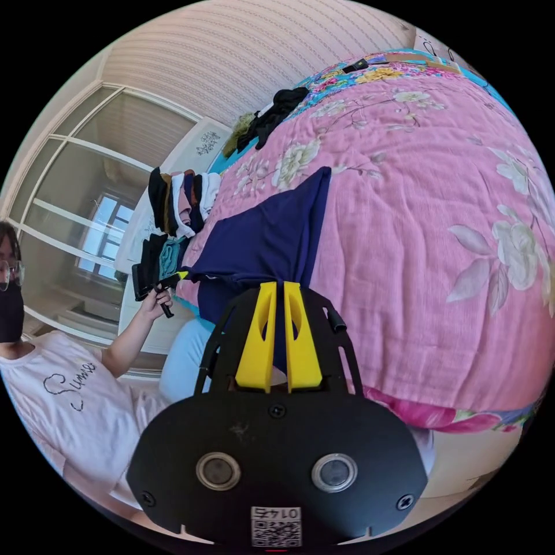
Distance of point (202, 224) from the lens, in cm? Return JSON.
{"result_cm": 75.4}
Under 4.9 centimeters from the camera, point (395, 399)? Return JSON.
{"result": false}
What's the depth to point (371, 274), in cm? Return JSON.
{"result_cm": 16.2}
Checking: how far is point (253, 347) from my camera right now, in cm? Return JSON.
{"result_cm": 7.2}
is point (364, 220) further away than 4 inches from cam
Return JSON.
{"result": true}
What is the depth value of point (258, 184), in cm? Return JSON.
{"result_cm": 46.5}
